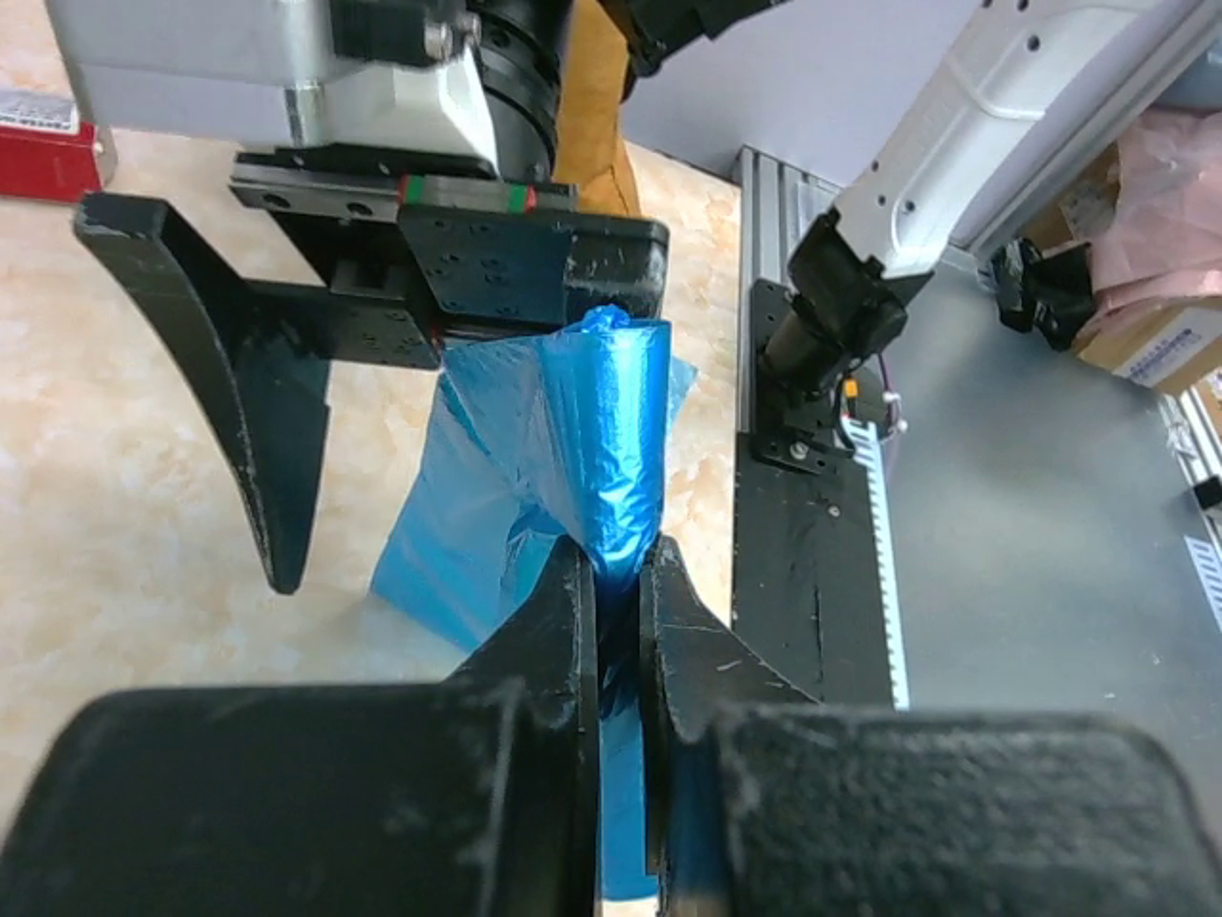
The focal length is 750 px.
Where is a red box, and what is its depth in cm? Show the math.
Pixel: (58, 157)
Opposite edges: (58, 98), (58, 201)
Size in the image = 201 - 98 = 103 px
True size ≈ 5.9 cm
Depth = focal length * true size / size in the image = 750 * 5.9 / 103 = 43.0 cm
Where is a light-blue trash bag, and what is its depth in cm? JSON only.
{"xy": [545, 447], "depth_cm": 13.7}
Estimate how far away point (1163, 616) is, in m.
0.622
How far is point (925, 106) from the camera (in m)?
0.422
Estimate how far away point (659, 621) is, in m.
0.098
